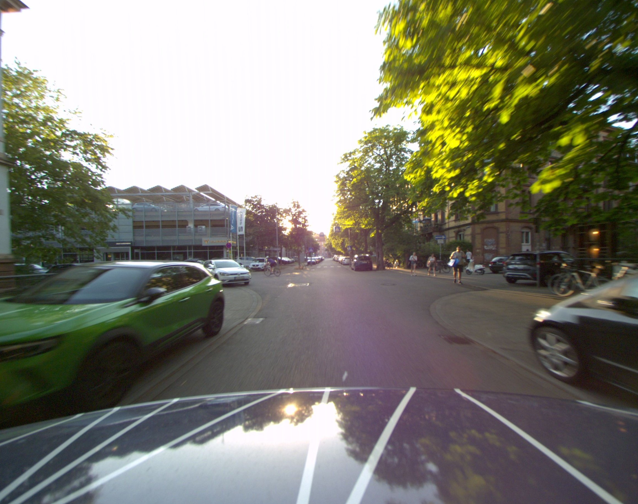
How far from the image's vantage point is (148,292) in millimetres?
5035

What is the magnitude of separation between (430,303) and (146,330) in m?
7.89

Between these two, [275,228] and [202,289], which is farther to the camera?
[275,228]

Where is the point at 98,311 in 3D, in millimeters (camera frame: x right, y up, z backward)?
(-2668, -724, -3141)

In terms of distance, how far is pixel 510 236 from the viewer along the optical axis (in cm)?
2337

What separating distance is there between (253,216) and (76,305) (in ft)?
104

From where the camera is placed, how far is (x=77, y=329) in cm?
262

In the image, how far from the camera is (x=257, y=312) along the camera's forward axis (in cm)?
795

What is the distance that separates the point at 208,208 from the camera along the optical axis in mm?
32998

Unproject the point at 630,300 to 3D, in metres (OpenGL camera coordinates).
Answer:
(2.86, -0.44, -2.18)

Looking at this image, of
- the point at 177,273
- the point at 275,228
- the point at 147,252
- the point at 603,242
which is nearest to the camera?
the point at 177,273

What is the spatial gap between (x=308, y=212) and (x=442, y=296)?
23.9 m

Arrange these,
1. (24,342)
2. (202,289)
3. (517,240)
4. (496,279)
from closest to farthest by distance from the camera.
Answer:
(24,342)
(202,289)
(496,279)
(517,240)

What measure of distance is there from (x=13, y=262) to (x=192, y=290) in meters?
10.1

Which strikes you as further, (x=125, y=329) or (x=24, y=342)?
(x=125, y=329)

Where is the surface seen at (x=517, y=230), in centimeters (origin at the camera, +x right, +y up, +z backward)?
(1923, 202, -2365)

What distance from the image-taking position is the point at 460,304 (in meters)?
8.07

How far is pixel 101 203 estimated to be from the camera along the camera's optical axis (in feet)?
53.7

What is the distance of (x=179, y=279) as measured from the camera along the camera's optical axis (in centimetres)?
441

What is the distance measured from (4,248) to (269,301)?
371 inches

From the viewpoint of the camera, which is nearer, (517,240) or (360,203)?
(360,203)

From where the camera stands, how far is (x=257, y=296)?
10.9 metres

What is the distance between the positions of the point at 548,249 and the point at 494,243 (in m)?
7.08
